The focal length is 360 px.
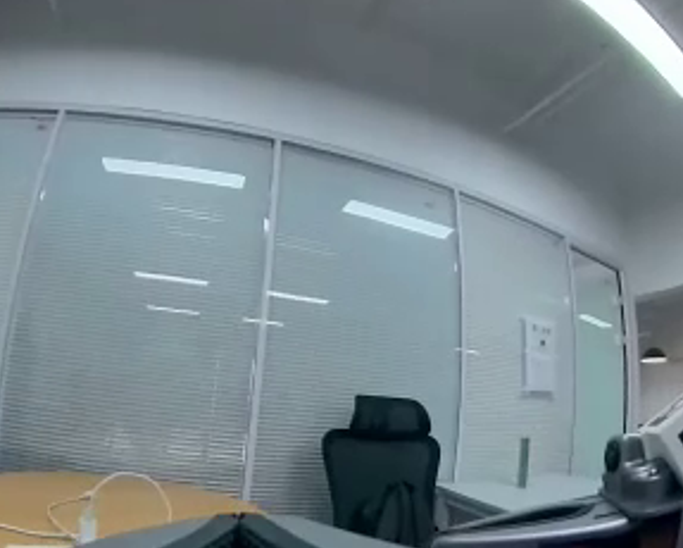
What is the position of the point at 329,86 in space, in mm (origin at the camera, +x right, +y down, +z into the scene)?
(-29, -1073, 2036)

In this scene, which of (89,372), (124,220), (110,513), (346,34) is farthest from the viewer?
(346,34)

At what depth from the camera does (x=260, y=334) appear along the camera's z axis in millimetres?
1446

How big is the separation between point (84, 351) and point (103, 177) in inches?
30.86

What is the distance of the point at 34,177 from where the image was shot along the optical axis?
3.984ft

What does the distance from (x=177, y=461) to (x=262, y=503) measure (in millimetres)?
399

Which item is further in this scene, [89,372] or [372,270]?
[372,270]

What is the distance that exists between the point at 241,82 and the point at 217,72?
137mm

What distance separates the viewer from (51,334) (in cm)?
107.6

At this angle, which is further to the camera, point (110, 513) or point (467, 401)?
point (467, 401)

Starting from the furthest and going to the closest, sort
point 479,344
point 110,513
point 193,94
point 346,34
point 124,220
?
1. point 346,34
2. point 479,344
3. point 193,94
4. point 124,220
5. point 110,513

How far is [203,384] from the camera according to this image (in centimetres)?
128.6

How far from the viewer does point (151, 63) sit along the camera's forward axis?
5.313 ft

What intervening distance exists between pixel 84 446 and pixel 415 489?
126.6cm

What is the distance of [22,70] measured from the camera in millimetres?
1312

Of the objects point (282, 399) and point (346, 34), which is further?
point (346, 34)

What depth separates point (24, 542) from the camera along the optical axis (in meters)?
0.382

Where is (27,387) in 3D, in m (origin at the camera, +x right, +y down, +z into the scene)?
(-1.185, 0.404, 0.974)

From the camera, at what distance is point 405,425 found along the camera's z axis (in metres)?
1.360

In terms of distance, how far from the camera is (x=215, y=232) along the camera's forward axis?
1.494 m

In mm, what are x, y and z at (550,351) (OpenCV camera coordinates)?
(1346, 440, 2225)

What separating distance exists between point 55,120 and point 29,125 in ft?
0.446

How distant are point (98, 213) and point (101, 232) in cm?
9.2
